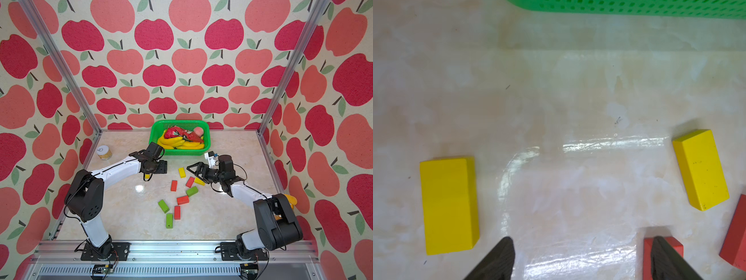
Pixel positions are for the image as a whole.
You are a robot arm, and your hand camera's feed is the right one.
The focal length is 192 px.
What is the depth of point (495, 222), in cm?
15.2
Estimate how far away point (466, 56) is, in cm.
14.7
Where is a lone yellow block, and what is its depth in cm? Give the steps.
Position in the image: (449, 206)
Endpoints: (446, 158), (454, 251)
Span in the image = sqrt((454 - 446)**2 + (251 - 158)**2) = 93 px
Real span ~ 6.1 cm
Depth = focal length * real span / span in the image = 192 * 6.1 / 93 = 12.6 cm
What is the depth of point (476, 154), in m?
0.15
